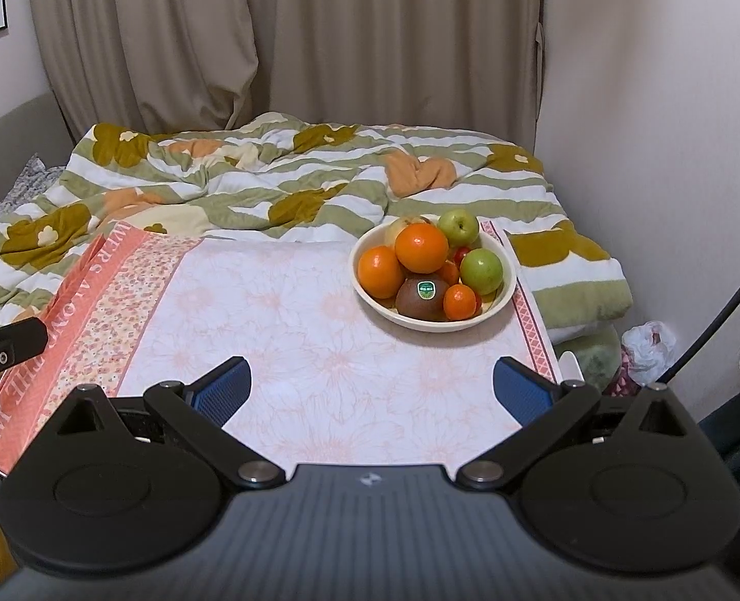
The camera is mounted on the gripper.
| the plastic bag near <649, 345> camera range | 27 inches |
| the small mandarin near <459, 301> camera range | 15 inches |
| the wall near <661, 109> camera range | 24 inches |
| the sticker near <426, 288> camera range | 16 inches |
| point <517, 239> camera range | 28 inches |
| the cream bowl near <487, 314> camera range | 15 inches |
